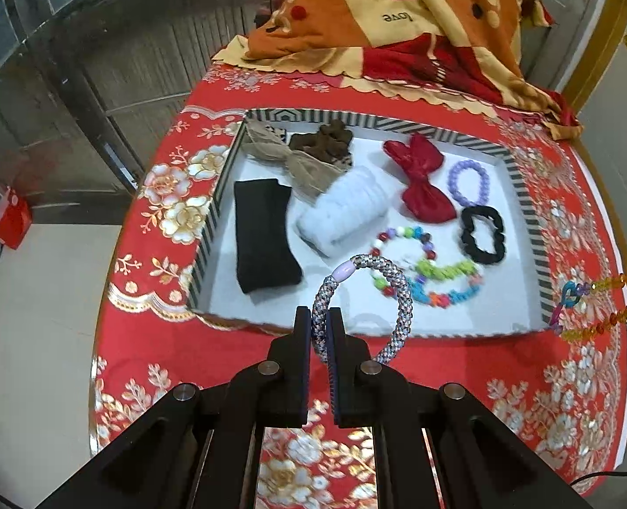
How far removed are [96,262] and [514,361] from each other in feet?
5.348

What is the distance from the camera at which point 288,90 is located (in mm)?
345

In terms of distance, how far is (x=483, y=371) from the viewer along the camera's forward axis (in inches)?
7.81

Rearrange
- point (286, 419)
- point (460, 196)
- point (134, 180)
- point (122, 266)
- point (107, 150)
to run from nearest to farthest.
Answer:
1. point (286, 419)
2. point (122, 266)
3. point (460, 196)
4. point (107, 150)
5. point (134, 180)

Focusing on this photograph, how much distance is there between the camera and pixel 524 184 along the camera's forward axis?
0.238 meters

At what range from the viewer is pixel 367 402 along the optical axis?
0.070m

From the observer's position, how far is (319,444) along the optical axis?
0.585 feet

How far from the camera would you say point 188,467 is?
47 mm

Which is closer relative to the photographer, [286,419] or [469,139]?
[286,419]

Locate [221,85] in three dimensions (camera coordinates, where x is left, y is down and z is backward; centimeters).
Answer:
(14.7, -26.7, -35.0)

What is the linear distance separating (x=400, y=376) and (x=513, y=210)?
29.4 centimetres

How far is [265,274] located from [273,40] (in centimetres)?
43.1

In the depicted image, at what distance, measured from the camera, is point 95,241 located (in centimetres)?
114.5

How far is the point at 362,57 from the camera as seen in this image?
1.117 feet

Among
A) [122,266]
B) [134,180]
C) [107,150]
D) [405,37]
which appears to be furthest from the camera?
[134,180]

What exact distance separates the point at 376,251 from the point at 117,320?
252 mm

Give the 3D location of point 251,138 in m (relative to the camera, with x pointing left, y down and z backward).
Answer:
(0.062, -0.115, -0.248)

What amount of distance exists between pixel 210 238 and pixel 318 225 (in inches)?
3.67

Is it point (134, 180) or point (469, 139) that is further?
point (134, 180)

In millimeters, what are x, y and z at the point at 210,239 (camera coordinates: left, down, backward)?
(88, -13, -221)

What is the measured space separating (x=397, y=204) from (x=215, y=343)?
21.7 centimetres

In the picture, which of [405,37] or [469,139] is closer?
[469,139]

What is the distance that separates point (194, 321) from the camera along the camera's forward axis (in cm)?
21.6
